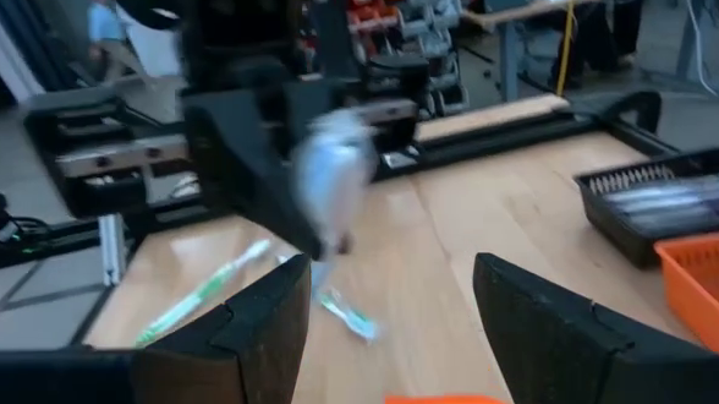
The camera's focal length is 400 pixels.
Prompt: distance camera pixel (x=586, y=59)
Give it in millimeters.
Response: 2950 mm

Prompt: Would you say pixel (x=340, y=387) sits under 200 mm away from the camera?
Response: nope

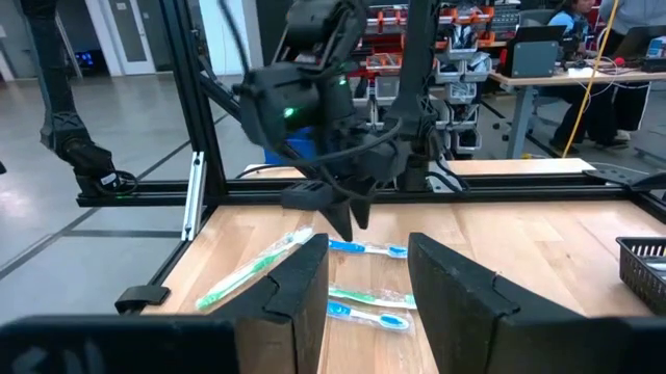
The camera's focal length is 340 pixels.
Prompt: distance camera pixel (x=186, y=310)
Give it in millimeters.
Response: 401 mm

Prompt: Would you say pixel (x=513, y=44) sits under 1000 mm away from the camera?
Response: nope

